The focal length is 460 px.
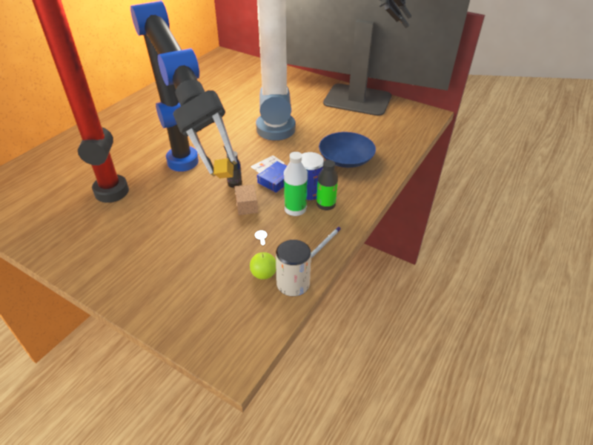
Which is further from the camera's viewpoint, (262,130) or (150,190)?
(262,130)

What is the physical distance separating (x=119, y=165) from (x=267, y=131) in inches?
17.83

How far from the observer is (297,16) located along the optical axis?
60.30 inches

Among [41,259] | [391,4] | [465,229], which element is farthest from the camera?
[465,229]

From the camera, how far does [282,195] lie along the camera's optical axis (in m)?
1.270

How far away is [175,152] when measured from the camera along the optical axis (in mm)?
1318

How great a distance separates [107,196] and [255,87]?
74.3cm

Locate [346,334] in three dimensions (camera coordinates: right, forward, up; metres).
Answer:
(0.201, 1.864, -0.451)

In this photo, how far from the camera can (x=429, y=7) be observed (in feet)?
4.524

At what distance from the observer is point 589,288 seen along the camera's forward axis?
2046 mm

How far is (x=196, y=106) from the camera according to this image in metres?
1.004

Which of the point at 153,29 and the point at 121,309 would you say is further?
the point at 153,29

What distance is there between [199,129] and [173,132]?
0.275 metres

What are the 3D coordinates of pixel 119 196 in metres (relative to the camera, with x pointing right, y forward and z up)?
(-0.472, 1.240, 0.068)

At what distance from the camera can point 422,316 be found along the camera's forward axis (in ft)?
6.339

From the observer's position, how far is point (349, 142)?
56.42 inches

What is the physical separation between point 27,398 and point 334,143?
140.8 cm
